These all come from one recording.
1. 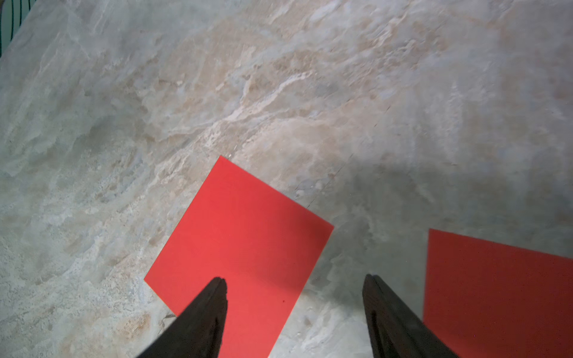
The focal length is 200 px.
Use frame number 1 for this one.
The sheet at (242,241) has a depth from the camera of 16.4cm.
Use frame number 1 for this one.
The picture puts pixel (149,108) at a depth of 23.0cm.
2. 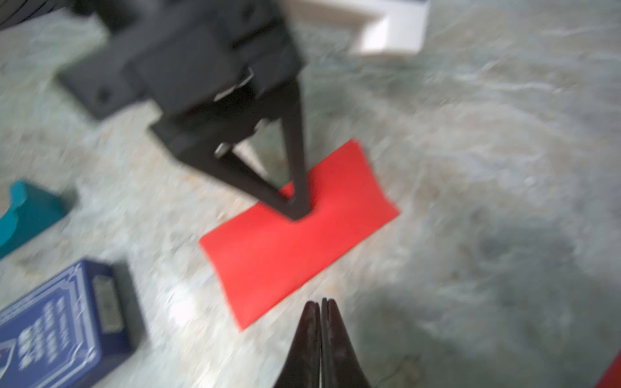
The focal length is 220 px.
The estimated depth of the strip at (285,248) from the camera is 13.9cm.
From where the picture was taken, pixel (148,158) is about 18.6cm away.
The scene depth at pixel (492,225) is 13.7cm.
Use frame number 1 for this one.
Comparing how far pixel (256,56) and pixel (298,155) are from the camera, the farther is pixel (256,56).
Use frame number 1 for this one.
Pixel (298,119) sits 18.3cm from the camera.
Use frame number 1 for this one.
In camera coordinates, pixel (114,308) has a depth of 17.5cm.
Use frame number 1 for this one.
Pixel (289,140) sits 17.9cm from the camera.
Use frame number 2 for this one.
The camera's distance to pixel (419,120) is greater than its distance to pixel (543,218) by 4.3cm.
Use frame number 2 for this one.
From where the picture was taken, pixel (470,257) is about 13.0cm away.
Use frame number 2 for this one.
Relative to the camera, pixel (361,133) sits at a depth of 17.9cm.
